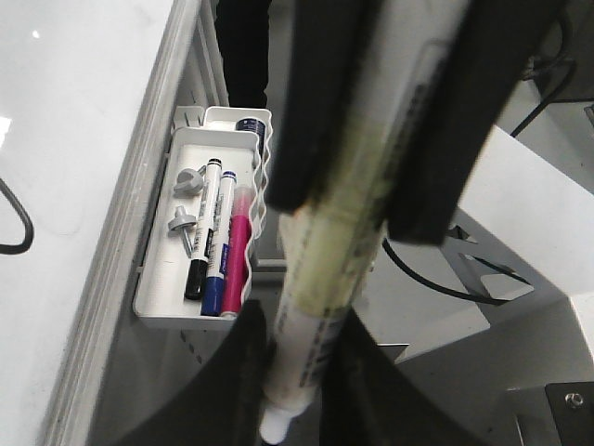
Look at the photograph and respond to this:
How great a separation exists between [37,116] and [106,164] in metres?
0.04

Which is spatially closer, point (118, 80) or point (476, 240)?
point (118, 80)

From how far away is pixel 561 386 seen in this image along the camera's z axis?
0.882 ft

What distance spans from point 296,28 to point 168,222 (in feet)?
1.19

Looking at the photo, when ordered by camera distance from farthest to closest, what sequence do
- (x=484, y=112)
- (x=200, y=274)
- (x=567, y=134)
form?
(x=567, y=134) > (x=200, y=274) > (x=484, y=112)

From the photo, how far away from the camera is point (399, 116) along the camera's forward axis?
0.229 ft

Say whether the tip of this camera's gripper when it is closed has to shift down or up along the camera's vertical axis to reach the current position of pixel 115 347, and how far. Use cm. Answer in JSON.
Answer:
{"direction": "down", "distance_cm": 2.9}

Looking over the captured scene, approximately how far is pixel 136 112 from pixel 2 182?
0.09 meters

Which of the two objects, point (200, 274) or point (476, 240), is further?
point (476, 240)

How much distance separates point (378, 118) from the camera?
70mm

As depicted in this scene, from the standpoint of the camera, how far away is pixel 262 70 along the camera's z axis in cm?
120.8

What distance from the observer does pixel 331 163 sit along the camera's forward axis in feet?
0.25

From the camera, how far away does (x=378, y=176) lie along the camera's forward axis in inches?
2.91

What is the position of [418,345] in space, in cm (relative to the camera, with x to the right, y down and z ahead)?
(20.1, 23.5, 76.7)

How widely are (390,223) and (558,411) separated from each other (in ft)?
0.82

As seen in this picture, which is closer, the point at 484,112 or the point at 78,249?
the point at 484,112

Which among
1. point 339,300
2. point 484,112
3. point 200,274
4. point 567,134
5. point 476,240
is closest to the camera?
point 484,112

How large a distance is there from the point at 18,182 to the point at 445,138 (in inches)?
7.56

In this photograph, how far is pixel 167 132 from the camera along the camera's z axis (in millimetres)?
270

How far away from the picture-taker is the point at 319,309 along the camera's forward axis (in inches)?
3.76

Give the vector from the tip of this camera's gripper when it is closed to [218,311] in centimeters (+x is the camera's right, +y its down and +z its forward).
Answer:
(-6.1, 5.0, 24.0)

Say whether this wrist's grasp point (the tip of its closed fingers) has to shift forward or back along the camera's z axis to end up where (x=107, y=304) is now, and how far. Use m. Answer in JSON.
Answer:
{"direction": "forward", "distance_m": 0.089}

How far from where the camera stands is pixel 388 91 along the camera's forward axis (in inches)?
2.71

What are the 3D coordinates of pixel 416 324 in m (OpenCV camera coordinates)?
(0.281, 0.285, 1.089)

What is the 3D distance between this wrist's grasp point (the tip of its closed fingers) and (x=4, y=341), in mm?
126

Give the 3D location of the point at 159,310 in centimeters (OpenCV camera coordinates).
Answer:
(-11.0, 8.4, 36.4)
